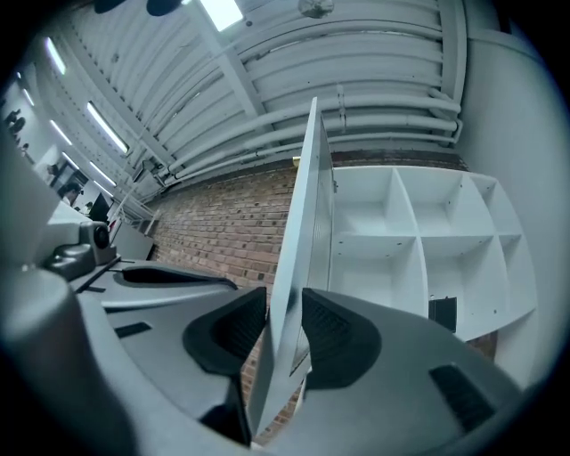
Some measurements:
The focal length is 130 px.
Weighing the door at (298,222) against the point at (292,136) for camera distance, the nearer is the door at (298,222).
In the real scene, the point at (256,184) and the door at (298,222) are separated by 117.1 centimetres, point to point.
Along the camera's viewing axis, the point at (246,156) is 125.1 centimetres out.
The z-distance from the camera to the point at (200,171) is 150.2 centimetres.
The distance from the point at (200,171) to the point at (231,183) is 56.0 centimetres.
